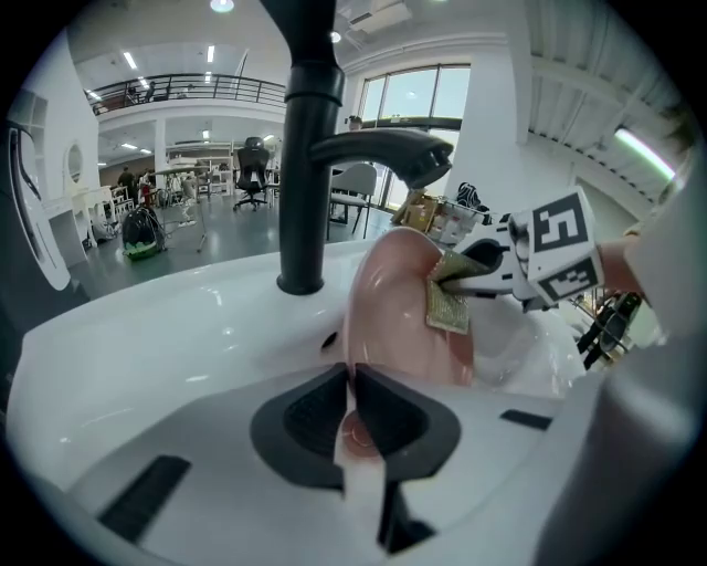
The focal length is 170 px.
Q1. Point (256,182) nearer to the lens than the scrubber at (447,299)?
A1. Nope

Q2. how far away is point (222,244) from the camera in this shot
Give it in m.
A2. Approx. 1.241 m

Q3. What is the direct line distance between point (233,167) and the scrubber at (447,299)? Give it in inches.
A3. Approx. 223.0 in

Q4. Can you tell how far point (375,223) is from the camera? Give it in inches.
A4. Approx. 111.3 in

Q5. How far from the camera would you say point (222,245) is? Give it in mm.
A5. Approx. 1223 mm

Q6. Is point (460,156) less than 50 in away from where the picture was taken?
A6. Nope

